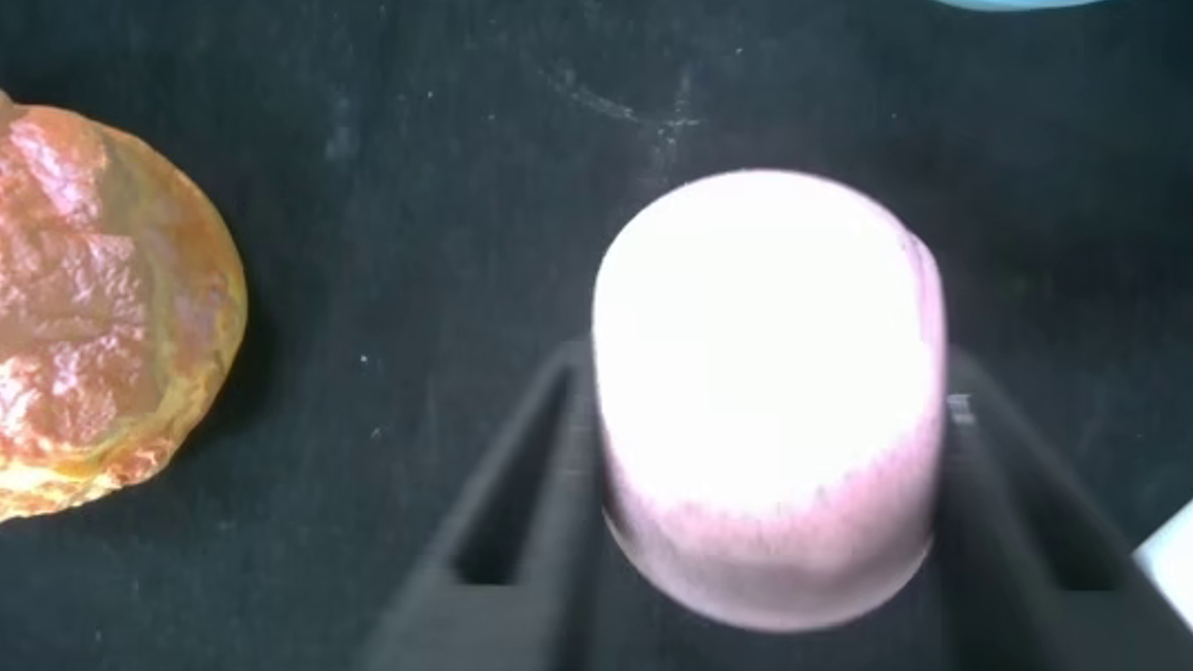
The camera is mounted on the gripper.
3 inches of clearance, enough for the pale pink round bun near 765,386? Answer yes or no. yes
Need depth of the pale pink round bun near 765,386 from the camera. Somewhere near 9.1 centimeters.
